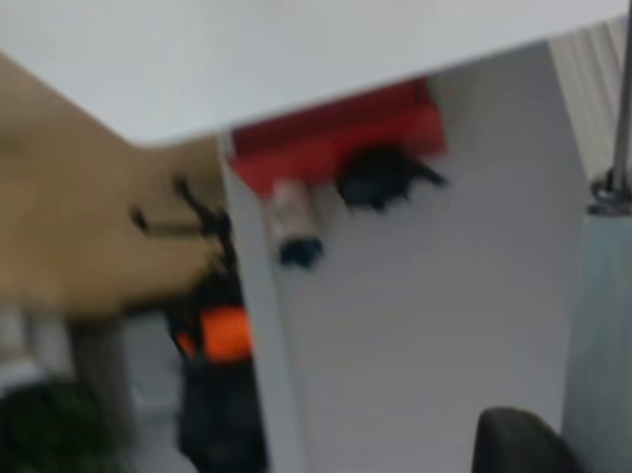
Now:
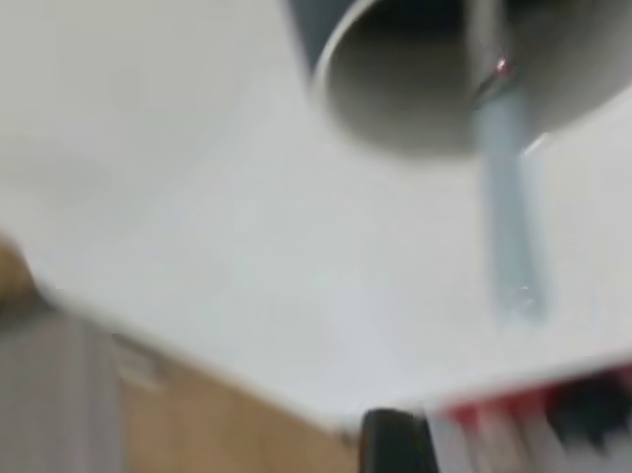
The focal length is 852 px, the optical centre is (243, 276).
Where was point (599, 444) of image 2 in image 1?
[379, 207]
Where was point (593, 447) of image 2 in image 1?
[374, 208]
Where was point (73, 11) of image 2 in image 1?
out of view
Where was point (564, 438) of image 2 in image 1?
[349, 202]
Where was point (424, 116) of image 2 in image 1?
out of view
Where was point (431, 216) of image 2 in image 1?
out of view
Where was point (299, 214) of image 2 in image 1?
out of view
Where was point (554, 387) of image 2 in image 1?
[344, 154]
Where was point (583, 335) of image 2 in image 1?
[386, 40]
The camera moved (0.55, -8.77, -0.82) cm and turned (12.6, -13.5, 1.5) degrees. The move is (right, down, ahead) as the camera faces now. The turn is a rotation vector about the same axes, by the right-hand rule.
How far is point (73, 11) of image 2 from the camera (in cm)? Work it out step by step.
Same point in image 1: out of view, so can't triangulate
Depth by eye: about 29.8 cm
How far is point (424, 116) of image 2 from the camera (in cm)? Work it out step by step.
Same point in image 1: out of view, so can't triangulate
Depth by eye: about 23.4 cm
